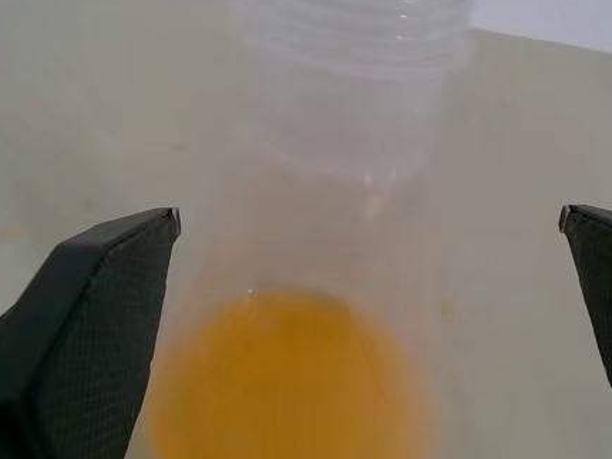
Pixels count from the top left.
Question: distance camera the surface at column 599, row 219
A: 3.4 in
B: 6.4 in
Answer: A

Question: Is the surface at column 150, row 223 in front of the surface at column 80, row 296, as seen from the camera?
A: No
B: Yes
Answer: A

Question: Find the depth of the surface at column 29, row 330.
A: 1.3 in
B: 2.5 in
Answer: B

Question: From the camera, how far is the surface at column 114, row 401?
A: 3.0 in
B: 1.4 in
Answer: A

